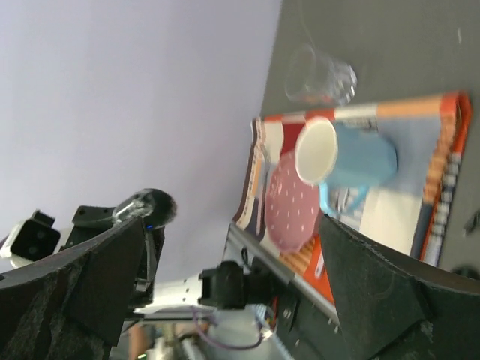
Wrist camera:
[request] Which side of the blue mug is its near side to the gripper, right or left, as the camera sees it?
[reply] left
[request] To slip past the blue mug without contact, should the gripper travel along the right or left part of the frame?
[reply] left
